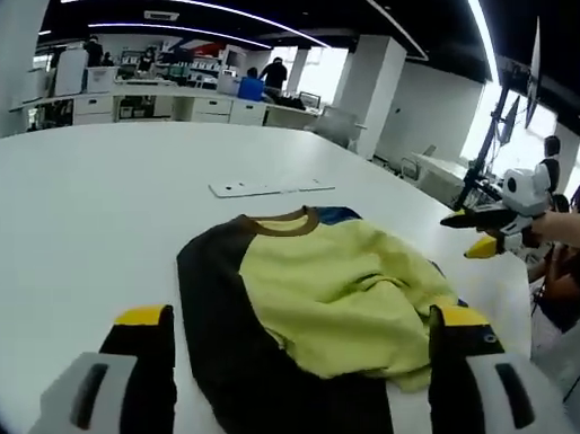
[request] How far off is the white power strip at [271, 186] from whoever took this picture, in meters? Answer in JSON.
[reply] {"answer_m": 0.477}
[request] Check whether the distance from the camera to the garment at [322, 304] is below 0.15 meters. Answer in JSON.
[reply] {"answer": false}
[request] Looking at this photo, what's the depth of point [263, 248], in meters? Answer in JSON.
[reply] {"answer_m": 0.299}
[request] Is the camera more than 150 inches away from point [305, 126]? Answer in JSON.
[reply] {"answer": false}
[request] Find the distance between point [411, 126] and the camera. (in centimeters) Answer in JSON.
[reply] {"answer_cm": 422.7}
